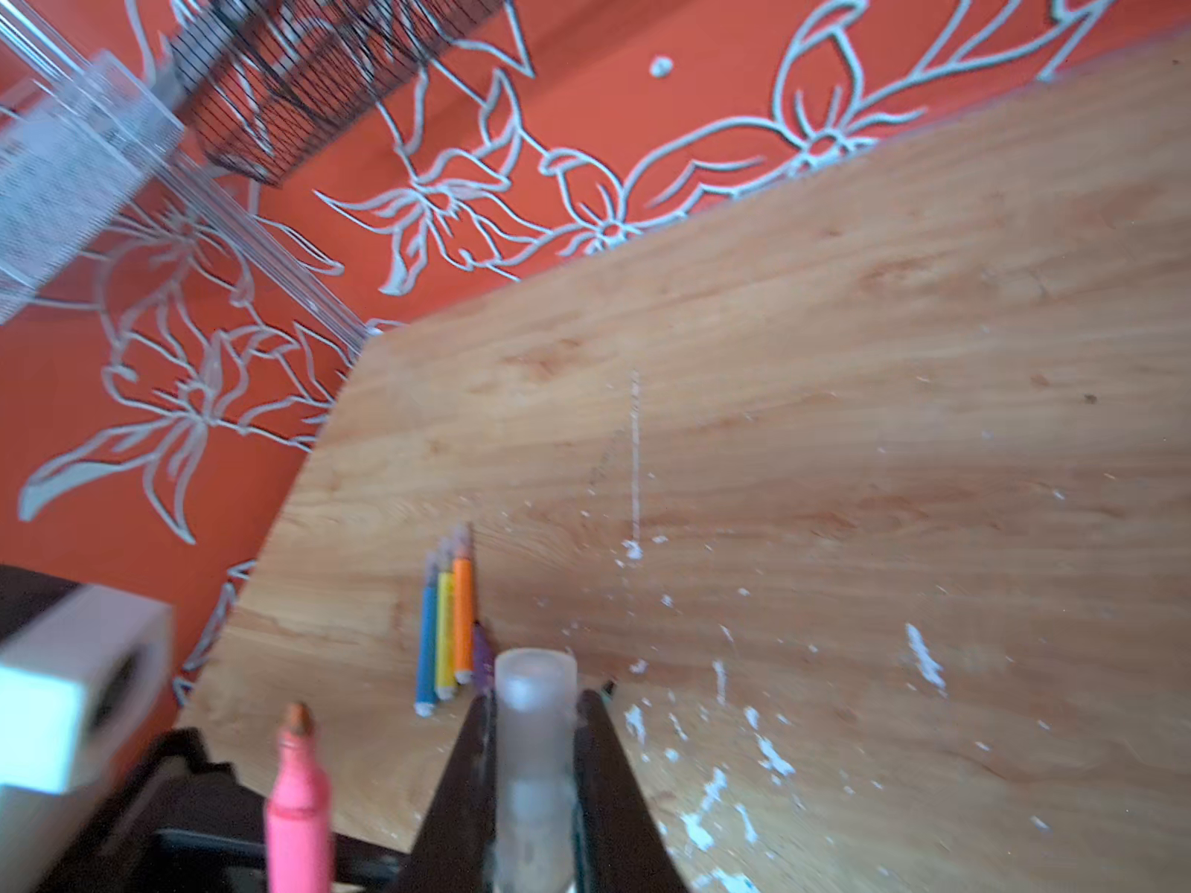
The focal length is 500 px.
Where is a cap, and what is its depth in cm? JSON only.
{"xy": [535, 696], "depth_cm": 8.5}
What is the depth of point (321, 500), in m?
0.68
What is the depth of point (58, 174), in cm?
49.2
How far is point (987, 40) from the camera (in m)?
0.40
